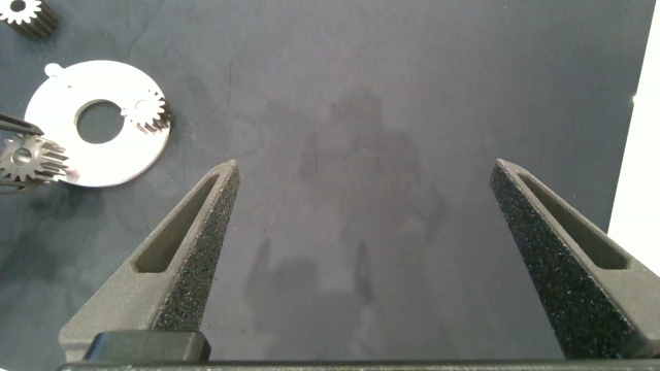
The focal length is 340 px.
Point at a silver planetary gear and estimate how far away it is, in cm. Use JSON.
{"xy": [150, 114], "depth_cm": 32.9}
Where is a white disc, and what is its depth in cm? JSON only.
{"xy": [104, 164], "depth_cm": 34.3}
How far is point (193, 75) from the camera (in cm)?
37.7
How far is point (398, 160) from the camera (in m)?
0.387
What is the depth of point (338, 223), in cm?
36.6
